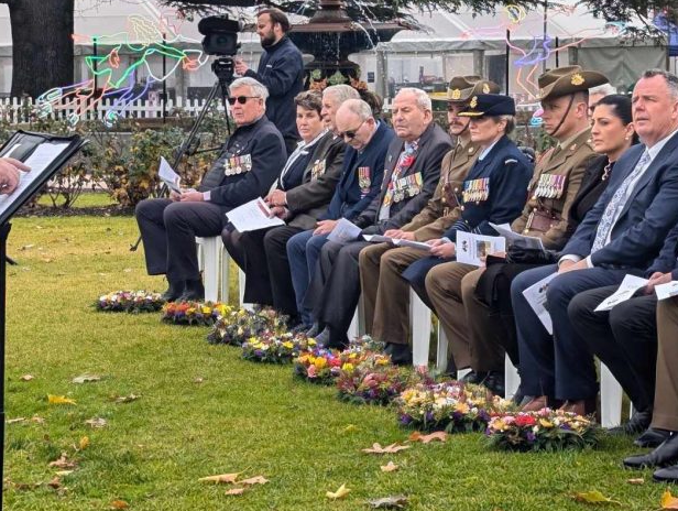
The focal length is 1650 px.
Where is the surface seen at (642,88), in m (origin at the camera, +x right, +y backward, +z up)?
(1.53, -8.36, 0.84)

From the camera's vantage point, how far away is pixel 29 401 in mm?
9585

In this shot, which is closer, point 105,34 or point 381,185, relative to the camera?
point 381,185

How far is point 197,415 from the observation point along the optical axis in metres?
9.07

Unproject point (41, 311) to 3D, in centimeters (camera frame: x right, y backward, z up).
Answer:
(-244, -1355, -46)

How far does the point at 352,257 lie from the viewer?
10.9 meters

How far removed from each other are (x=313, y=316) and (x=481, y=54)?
26.5 metres

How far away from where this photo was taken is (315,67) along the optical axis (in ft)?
58.0

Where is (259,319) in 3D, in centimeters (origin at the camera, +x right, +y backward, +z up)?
(-56, -1164, -45)

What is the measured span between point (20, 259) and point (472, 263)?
9.29m

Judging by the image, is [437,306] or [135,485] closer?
[135,485]

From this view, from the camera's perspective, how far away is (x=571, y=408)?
8.51m

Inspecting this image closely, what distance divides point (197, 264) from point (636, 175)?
5.92 metres

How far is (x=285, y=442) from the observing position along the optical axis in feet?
27.3

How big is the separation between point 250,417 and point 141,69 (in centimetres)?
2837

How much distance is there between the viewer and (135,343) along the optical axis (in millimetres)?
11851

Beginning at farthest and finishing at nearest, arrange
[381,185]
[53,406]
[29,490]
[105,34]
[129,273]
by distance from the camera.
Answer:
[105,34]
[129,273]
[381,185]
[53,406]
[29,490]

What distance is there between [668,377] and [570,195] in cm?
188

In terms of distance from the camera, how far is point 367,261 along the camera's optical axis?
10765mm

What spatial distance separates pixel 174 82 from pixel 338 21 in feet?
65.4

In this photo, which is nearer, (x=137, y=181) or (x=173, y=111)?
(x=137, y=181)

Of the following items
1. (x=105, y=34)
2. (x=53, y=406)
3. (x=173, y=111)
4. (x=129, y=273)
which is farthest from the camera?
(x=105, y=34)

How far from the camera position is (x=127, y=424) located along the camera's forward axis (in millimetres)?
8866
